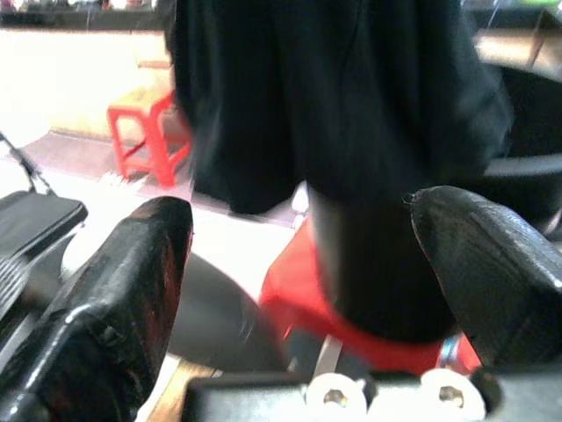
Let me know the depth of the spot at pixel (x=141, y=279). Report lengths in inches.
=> 2.5 in.
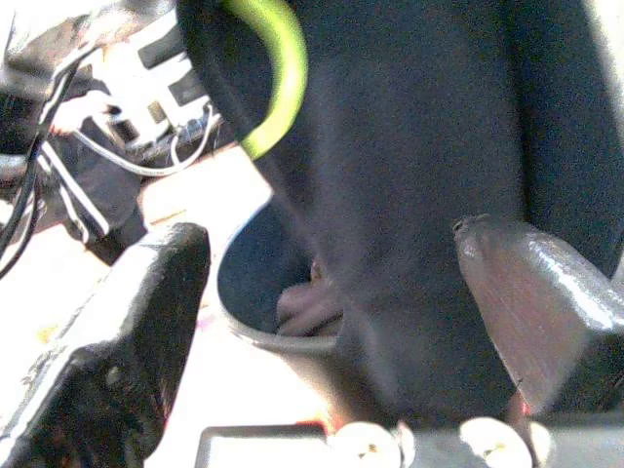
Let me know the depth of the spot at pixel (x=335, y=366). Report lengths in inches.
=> 9.2 in.
